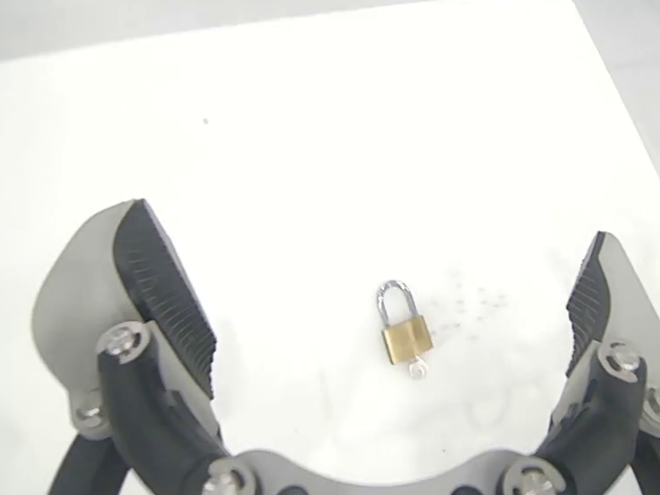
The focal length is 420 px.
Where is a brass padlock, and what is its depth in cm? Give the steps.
Location: (408, 340)
Edges: (392, 280), (416, 377)
Apparent span = √((416 − 392)² + (377 − 280)²) = 100 px
Real span ≈ 9.6 cm
Depth = focal length × real span ÷ apparent span = 420 × 9.6 ÷ 100 = 40.3 cm
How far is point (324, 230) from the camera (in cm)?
40.6
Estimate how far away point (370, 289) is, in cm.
41.0
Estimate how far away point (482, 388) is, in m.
0.431
